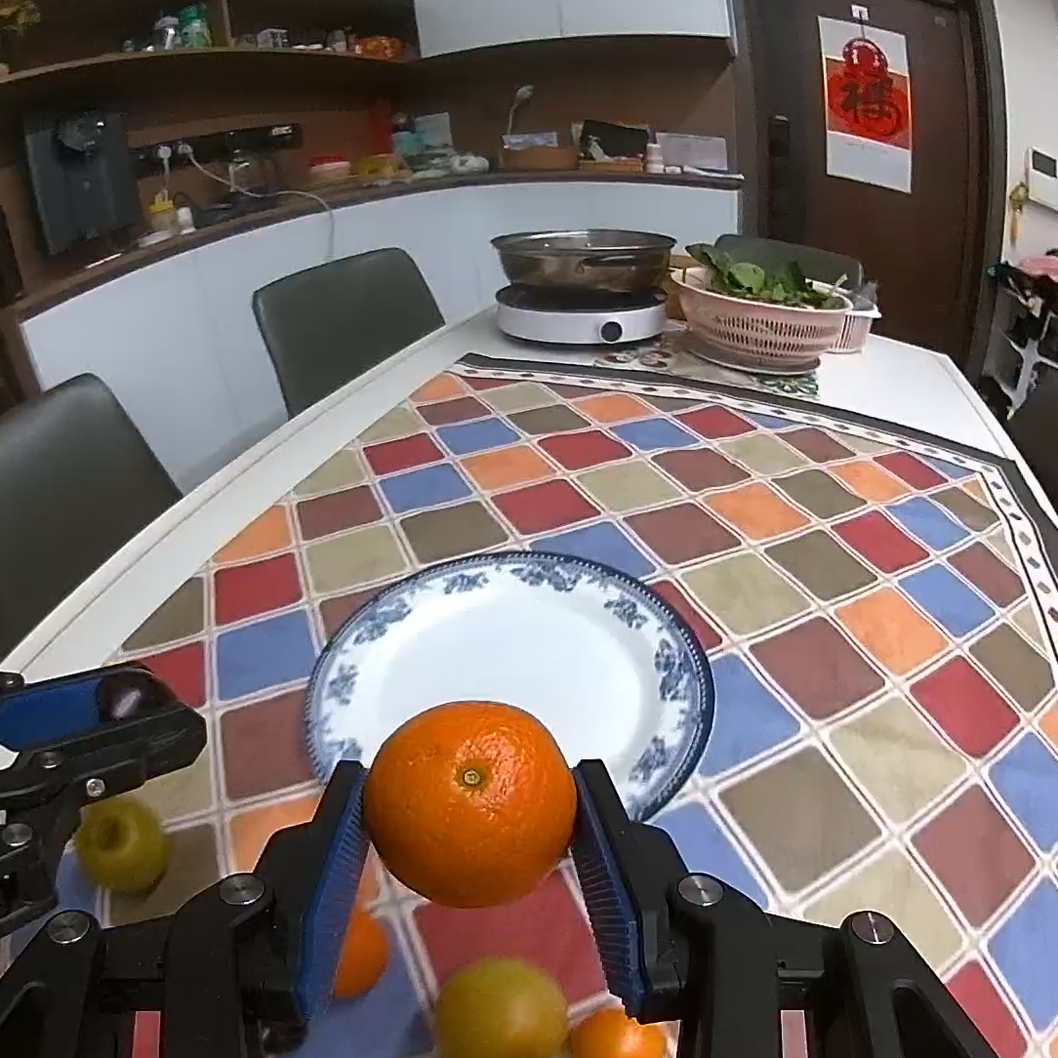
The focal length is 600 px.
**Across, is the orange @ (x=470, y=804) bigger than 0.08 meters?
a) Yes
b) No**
b) No

